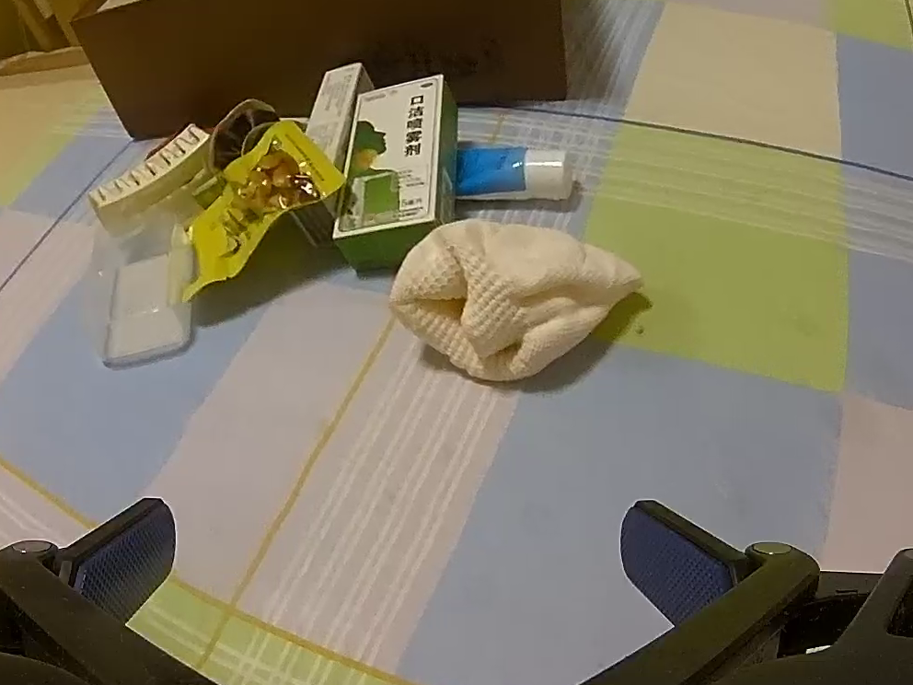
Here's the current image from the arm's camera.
Input: How wide do my fingers need to spread to hold the cream cloth in centimeters?
Output: Around 8.0 cm.
Input: I'm about to grab the carton at (x=401, y=143). How wide is it in centimeters?
Output: Around 6.0 cm.
Input: Any idea how far the carton at (x=401, y=143) is from the cream cloth at (x=503, y=300) in centimeters?
Output: Around 13.2 cm.
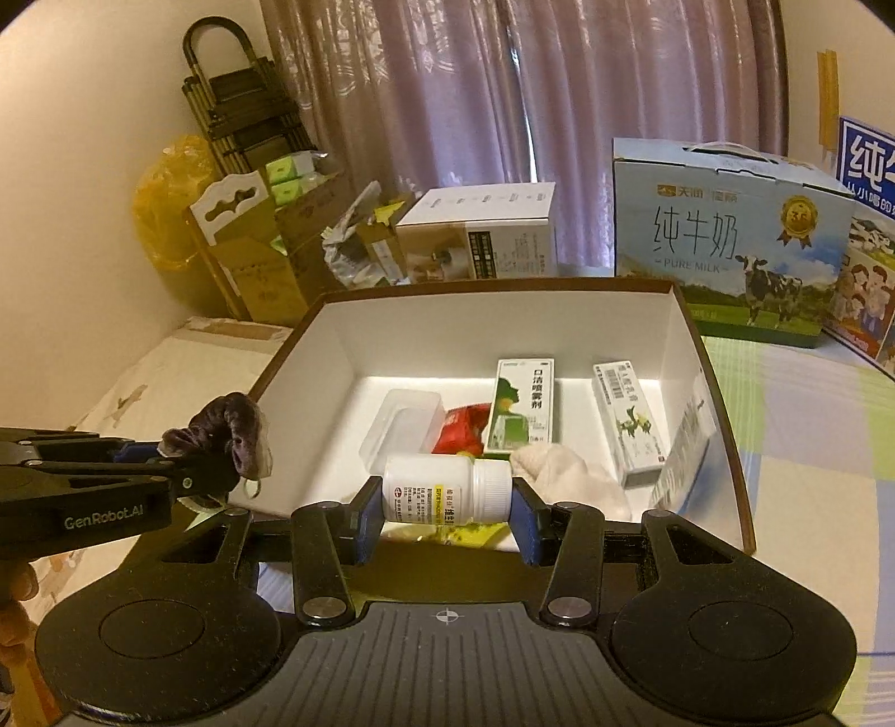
Input: How wide do my fingers need to spread to hold the small white bottle in centimeters?
Output: Around 2.3 cm.
Input: Any idea how far the white carton at (x=626, y=415) is from the small white bottle at (x=424, y=488) in centimeters?
Output: Around 26.0 cm.
